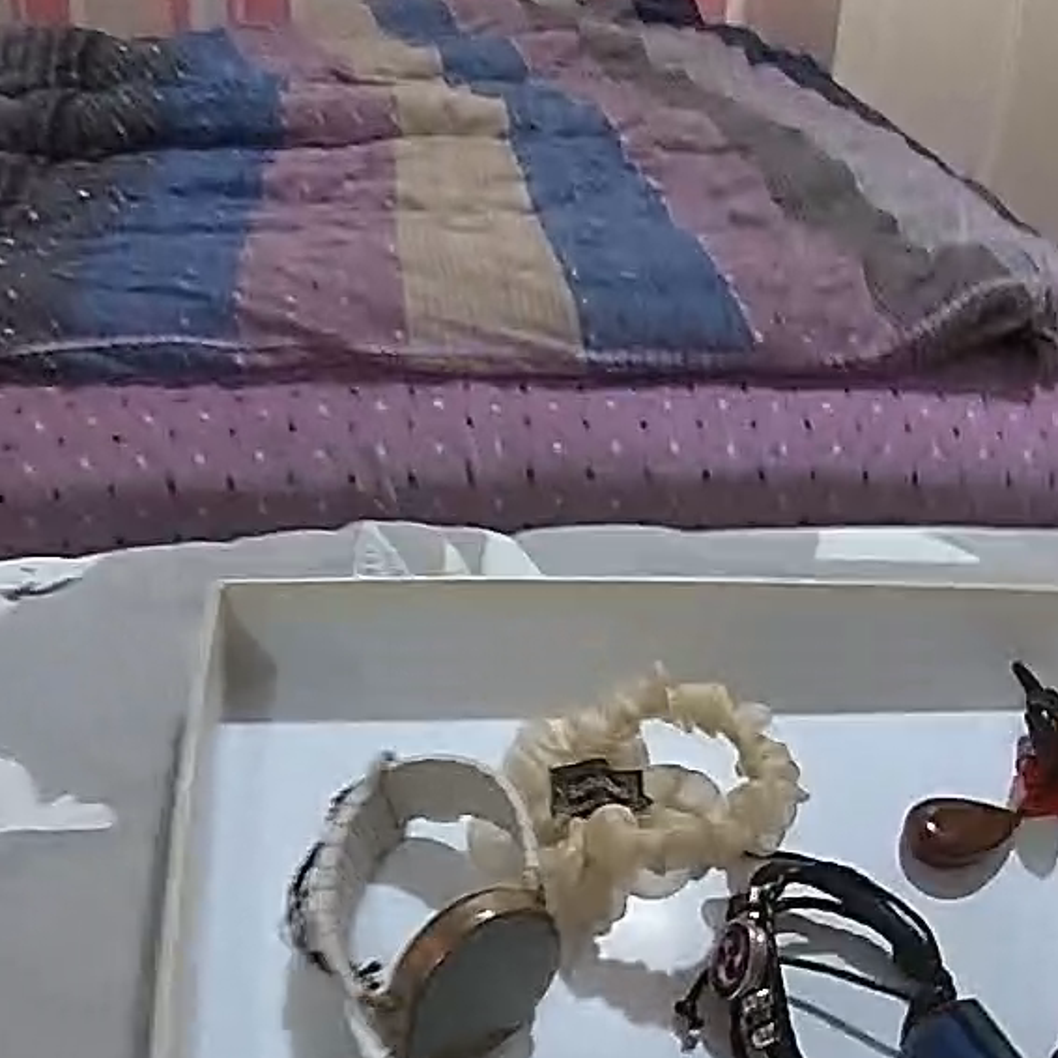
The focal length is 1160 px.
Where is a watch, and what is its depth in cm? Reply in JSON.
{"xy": [473, 976], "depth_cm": 24.2}
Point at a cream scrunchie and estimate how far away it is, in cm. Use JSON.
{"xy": [608, 858], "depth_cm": 27.5}
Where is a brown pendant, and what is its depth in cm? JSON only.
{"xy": [950, 832], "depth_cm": 30.1}
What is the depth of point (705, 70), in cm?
187.6
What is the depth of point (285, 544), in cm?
40.0
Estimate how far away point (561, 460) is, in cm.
99.4
